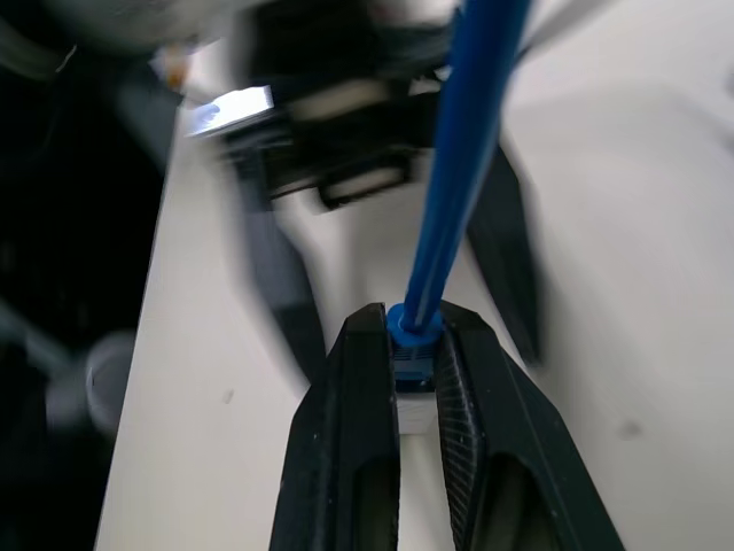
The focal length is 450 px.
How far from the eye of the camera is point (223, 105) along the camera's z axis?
123 millimetres

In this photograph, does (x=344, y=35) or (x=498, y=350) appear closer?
(x=498, y=350)

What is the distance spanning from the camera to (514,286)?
0.354ft

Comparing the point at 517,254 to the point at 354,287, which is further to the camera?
the point at 354,287

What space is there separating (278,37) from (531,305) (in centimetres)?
9.4

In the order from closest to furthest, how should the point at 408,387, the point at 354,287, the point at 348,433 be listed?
the point at 348,433, the point at 408,387, the point at 354,287

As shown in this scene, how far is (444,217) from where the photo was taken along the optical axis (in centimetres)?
5.7

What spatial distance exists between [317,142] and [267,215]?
25mm

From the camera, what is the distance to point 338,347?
75mm

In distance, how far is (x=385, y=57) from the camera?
118 mm

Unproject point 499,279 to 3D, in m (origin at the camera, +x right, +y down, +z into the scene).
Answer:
(0.034, 0.001, 0.110)

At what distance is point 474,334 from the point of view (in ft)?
0.252

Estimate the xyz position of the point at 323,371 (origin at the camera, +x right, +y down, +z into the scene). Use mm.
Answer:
(-6, 15, 72)

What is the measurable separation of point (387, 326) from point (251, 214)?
0.058 metres

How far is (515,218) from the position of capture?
0.379 feet

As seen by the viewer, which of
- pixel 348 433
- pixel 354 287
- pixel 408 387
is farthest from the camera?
pixel 354 287

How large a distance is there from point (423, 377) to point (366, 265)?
73 mm

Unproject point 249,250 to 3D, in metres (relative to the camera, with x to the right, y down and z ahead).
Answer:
(-0.029, -0.006, 0.118)

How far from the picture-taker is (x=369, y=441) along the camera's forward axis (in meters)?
0.061

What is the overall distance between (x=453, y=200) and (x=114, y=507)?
15.3cm

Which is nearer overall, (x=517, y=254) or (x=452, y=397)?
(x=452, y=397)

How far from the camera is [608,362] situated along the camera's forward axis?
0.122m
